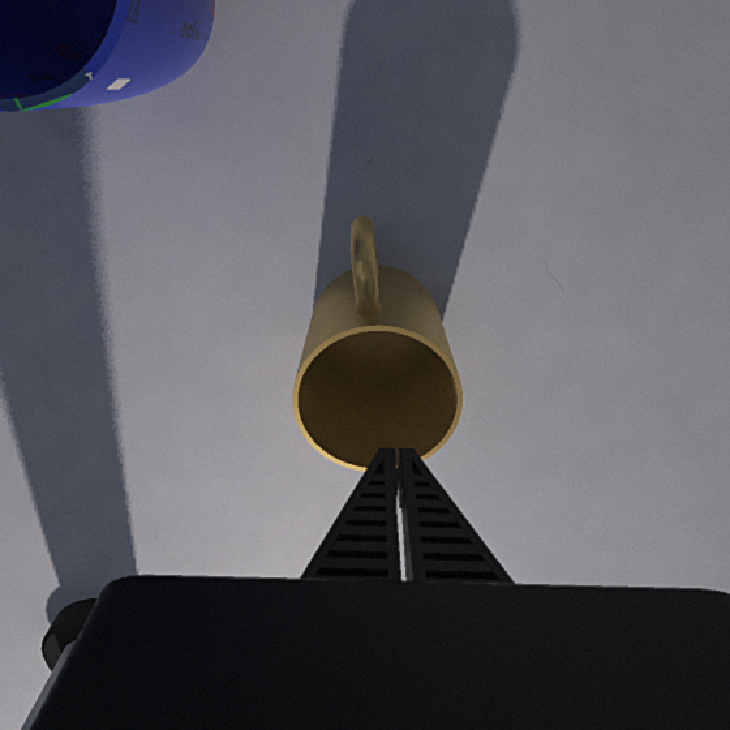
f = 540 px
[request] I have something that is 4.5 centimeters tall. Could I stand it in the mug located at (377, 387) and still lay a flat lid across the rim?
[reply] yes
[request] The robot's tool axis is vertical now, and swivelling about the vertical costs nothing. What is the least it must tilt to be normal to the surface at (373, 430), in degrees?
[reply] 90
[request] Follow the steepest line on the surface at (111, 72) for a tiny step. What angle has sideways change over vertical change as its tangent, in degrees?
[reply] 0
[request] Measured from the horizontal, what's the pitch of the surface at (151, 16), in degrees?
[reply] 89
